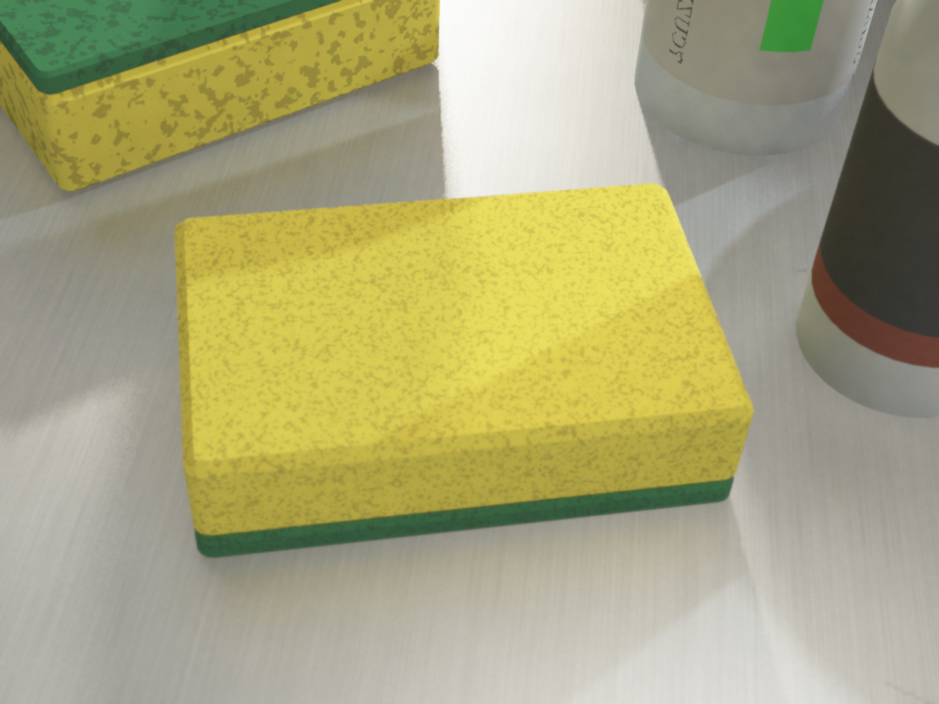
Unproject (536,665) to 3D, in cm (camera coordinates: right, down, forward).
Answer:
(1.2, 5.3, 23.9)

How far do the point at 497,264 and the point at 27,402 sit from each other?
96 millimetres

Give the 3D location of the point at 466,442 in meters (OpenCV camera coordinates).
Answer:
(-0.001, 0.015, 0.239)

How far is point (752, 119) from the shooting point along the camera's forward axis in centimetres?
32.9

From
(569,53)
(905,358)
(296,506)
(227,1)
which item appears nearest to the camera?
(296,506)

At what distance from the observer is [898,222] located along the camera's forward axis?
0.25 m

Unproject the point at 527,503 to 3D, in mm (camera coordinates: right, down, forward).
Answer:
(11, 28, 255)

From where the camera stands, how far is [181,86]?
312 mm

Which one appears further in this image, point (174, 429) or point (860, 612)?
point (174, 429)

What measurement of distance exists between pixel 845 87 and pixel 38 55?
185 mm

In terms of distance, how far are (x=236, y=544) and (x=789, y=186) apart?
0.524 feet

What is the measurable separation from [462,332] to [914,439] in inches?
3.72

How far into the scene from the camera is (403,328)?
25.6 centimetres

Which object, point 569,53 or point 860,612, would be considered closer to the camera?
point 860,612

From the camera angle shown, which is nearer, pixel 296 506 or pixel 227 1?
pixel 296 506

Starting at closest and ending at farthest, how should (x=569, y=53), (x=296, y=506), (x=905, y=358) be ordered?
(x=296, y=506) < (x=905, y=358) < (x=569, y=53)

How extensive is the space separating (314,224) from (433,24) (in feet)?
0.30

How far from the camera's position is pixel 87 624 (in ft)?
0.79

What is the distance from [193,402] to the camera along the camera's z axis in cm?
24.1

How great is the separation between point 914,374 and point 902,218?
0.04 m

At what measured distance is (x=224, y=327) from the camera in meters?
0.25

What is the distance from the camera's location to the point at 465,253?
0.886ft

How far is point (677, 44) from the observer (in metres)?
0.33
